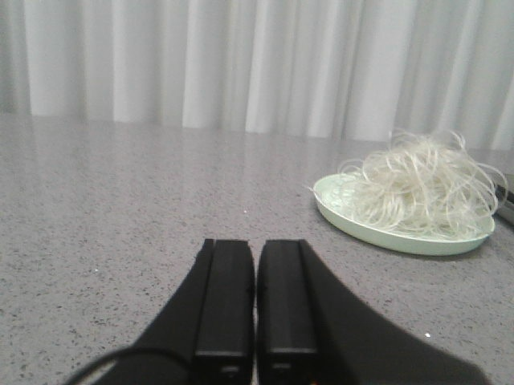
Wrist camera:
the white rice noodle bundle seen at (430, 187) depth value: 38.7 centimetres
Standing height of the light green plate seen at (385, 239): 1.9 centimetres
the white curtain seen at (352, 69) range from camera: 79.3 centimetres
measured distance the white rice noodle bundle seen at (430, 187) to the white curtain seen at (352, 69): 46.5 centimetres
